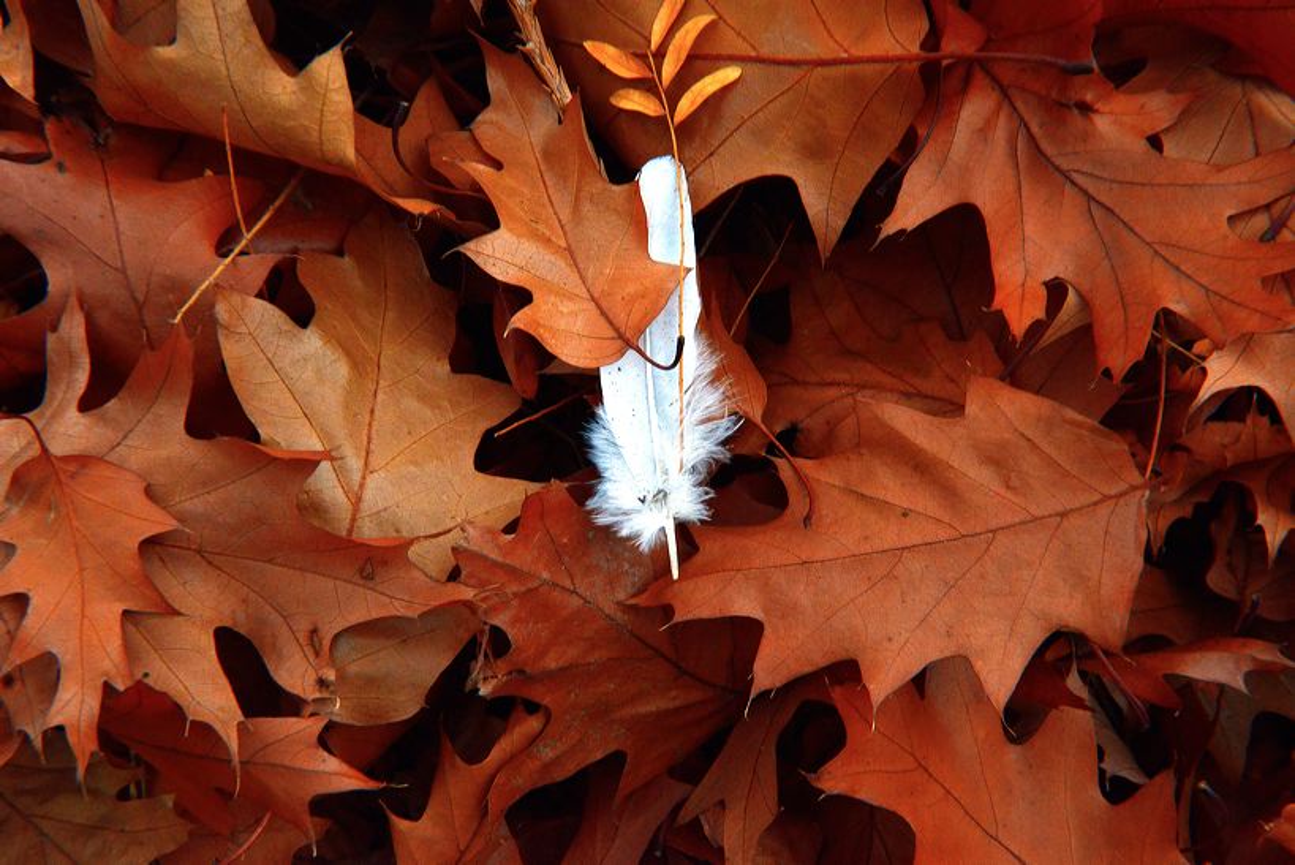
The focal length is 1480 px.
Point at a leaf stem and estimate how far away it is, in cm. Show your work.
Location: (242, 244)
Edges: (173, 323), (304, 166)
Size in pixels = sqrt((304 - 173)**2 + (323 - 166)**2) = 204 px
Physical size ~ 6.1 cm
Distance = focal length * physical size / size in pixels = 1480 * 6.1 / 204 = 44.3 cm
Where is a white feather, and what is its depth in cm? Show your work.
Location: (652, 404)
Edges: (671, 157), (671, 571)
Size in pixels = 571 - 157 = 414 px
Physical size ~ 12.1 cm
Distance = focal length * physical size / size in pixels = 1480 * 12.1 / 414 = 43.3 cm
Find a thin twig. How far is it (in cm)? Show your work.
Location: (1159, 405)
Edges: (1148, 479), (1162, 317)
Size in pixels = sqrt((1162 - 1148)**2 + (479 - 317)**2) = 163 px
Physical size ~ 4.9 cm
Distance = focal length * physical size / size in pixels = 1480 * 4.9 / 163 = 44.5 cm
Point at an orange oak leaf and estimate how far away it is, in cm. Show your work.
Location: (933, 544)
Edges: (644, 601), (1142, 497)
Size in pixels = sqrt((1142 - 644)**2 + (601 - 497)**2) = 509 px
Physical size ~ 14.3 cm
Distance = focal length * physical size / size in pixels = 1480 * 14.3 / 509 = 41.6 cm
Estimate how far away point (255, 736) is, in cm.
43.0
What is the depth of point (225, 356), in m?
0.422
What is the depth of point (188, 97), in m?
0.419
